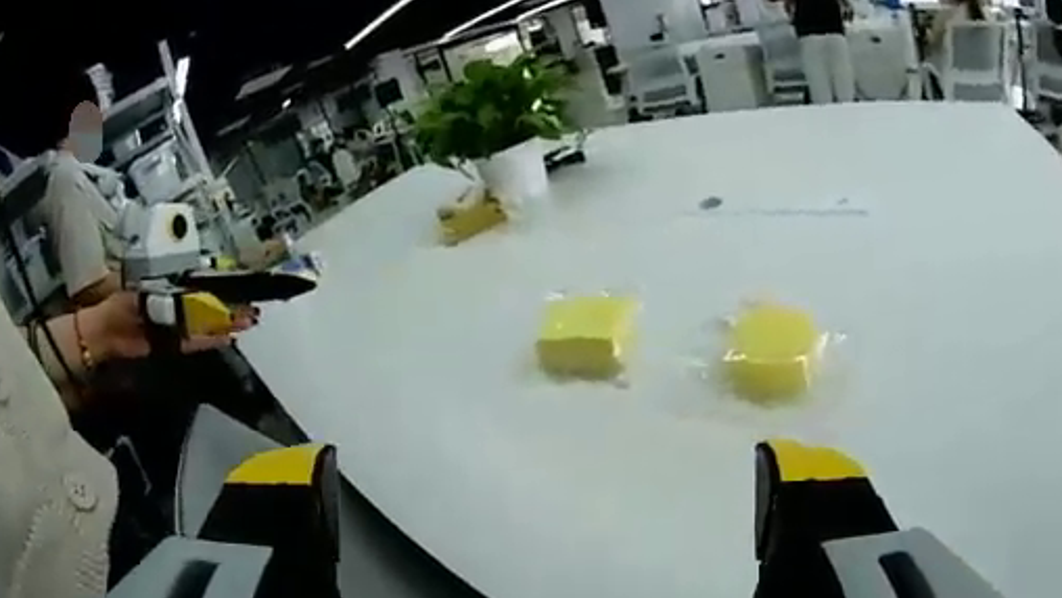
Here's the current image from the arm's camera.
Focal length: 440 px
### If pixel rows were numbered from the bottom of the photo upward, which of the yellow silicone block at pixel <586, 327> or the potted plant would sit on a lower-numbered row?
the yellow silicone block

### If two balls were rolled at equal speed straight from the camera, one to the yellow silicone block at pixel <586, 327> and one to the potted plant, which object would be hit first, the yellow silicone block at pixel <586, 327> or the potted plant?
the yellow silicone block

